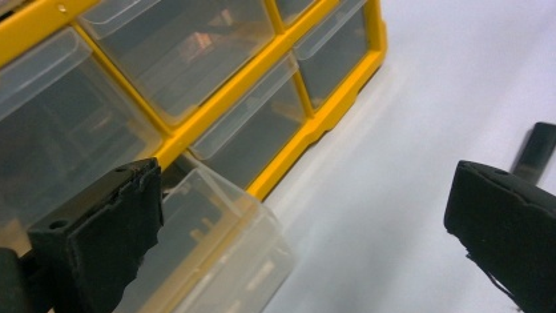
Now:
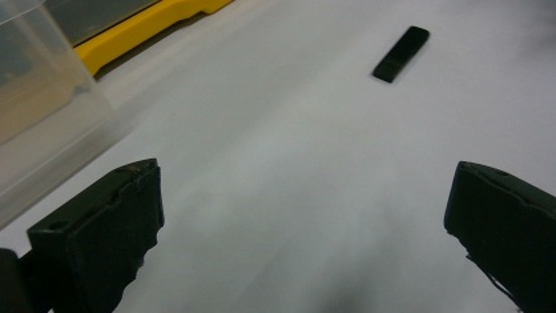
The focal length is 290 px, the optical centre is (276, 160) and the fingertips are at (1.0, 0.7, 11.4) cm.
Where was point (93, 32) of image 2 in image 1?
[255, 175]
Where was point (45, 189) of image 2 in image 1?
out of view
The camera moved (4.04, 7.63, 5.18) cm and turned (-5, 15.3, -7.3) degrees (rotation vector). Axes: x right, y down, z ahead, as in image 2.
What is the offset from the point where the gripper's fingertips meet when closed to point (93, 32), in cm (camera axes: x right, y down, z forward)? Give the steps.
In image 1: (255, 175)
Lens distortion: small
Corrected for the turn = (255, 175) rotated by (5, -15.3, 7.3) degrees = (174, 142)
Parallax in y = 142 - 32 = 110 px
Pixels from centre = 142 - 160 = -18 px
Depth = (focal length · move down - pixels from centre · move ahead) / parallax = (290 · 7.63 - (-18) · 5.18) / 110 = (2212.7 - (-93.24)) / 110 = 2305.94 / 110 = 21.0 cm
Right of the camera ≈ -13.5 cm
Down from the camera ≈ -9.3 cm
Offset = (right, down, depth) - fingertips = (-13.5, -9.3, 21.0) - (1.0, 0.7, 11.4) = (-14.5, -10.0, 9.6) cm
Between the fingers? no
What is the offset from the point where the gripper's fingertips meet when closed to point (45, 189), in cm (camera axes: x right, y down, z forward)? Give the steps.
In image 1: out of view, so can't triangulate
Estimated depth ≈ 16.2 cm
Right of the camera ≈ -13.1 cm
Down from the camera ≈ 1.7 cm
Offset = (right, down, depth) - fingertips = (-13.1, 1.7, 16.2) - (1.0, 0.7, 11.4) = (-14.1, 1.0, 4.8) cm
Between the fingers? no
